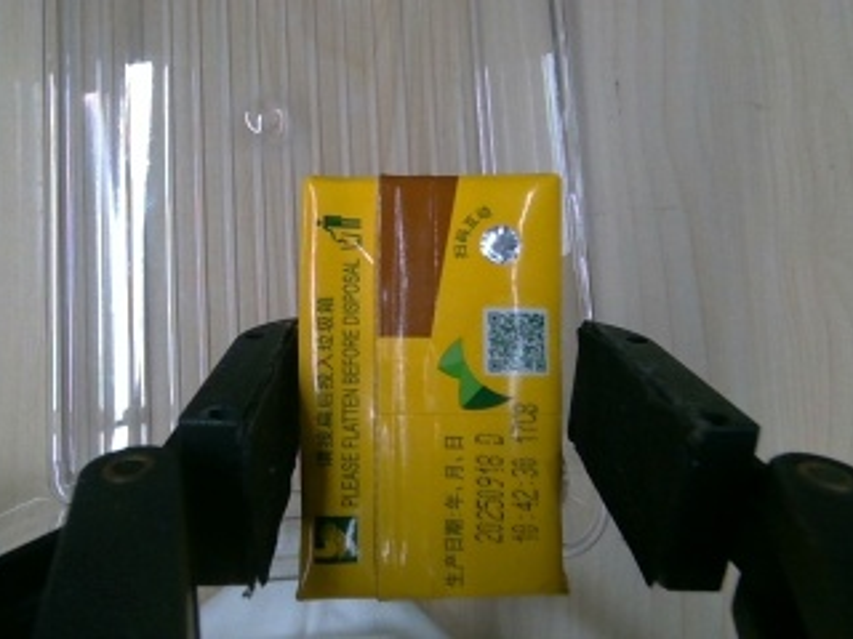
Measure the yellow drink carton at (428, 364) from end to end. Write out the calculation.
True size ≈ 6.1 cm
Opposite edges: (426, 178), (432, 598)
Size in pixels = sqrt((432 - 426)^2 + (598 - 178)^2) = 420 px
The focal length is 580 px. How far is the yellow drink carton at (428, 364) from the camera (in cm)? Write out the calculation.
Distance = focal length * true size / size in pixels = 580 * 6.1 / 420 = 8.4 cm
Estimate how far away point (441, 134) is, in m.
0.206
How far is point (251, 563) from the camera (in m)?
0.071
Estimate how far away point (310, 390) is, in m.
0.073
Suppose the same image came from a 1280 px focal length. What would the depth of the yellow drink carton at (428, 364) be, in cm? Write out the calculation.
Distance = focal length * true size / size in pixels = 1280 * 6.1 / 420 = 18.6 cm
